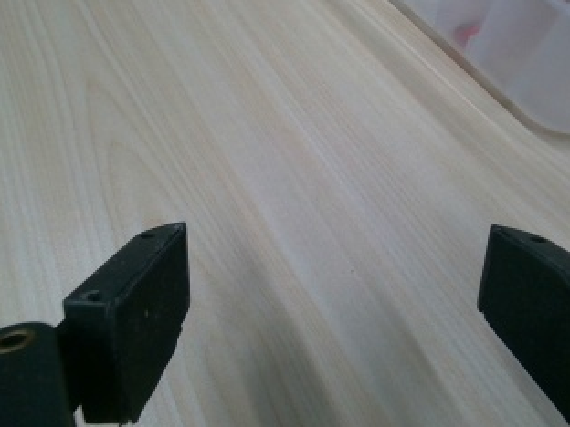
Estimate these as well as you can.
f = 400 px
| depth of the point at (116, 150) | 16.8 cm |
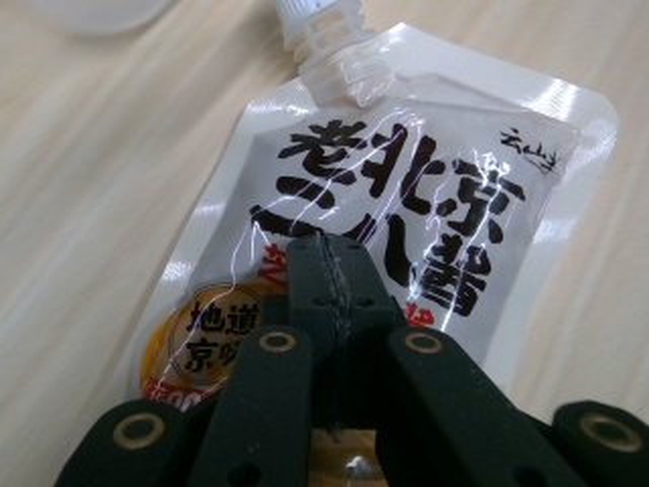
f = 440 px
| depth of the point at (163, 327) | 10.3 cm |
